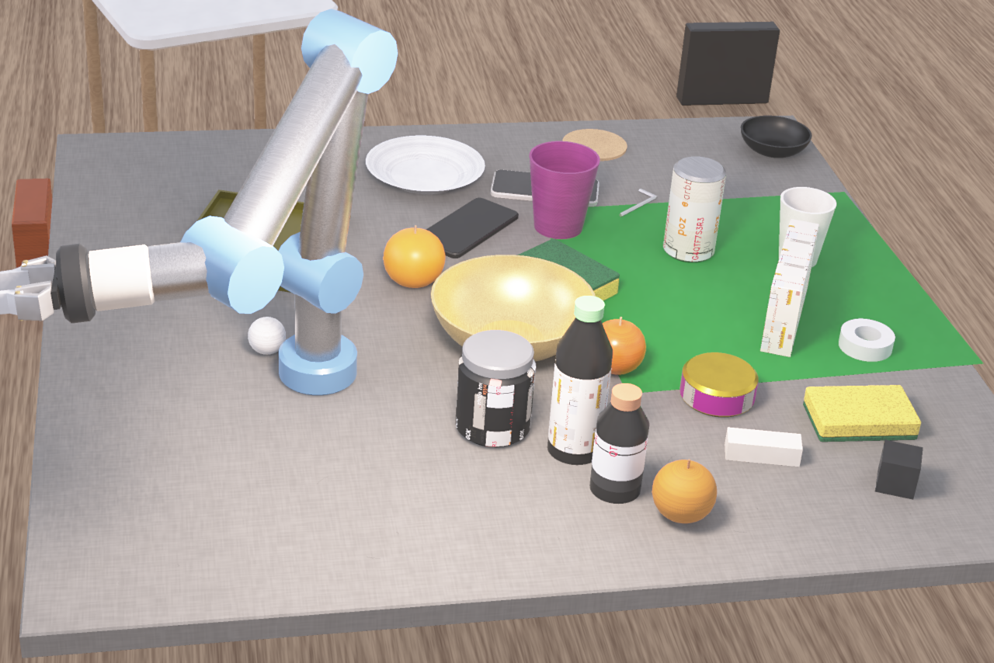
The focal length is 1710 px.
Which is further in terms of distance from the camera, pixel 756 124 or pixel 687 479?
pixel 756 124

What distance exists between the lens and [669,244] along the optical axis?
7.128ft

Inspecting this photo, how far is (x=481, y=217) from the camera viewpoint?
2.223 m

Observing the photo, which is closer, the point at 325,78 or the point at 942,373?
the point at 325,78

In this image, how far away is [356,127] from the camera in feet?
5.753

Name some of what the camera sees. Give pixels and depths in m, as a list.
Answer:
- bowl (775, 136): 2.479 m
- can (718, 384): 1.887 m

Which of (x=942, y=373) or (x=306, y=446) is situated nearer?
(x=306, y=446)

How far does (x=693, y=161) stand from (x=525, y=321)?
31.5 centimetres

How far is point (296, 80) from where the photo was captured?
4.233m

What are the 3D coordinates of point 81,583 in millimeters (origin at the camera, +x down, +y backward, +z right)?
(237, -1608, -391)

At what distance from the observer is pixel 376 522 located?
1.708 m

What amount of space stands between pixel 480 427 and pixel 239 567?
1.016ft

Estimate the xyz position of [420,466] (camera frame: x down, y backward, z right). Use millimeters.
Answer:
(141, -1789, -80)

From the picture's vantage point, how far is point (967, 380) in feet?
6.517

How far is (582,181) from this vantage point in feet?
7.060

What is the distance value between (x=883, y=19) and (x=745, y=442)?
324.8 centimetres

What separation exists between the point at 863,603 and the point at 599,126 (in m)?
0.888

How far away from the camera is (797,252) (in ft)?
6.654
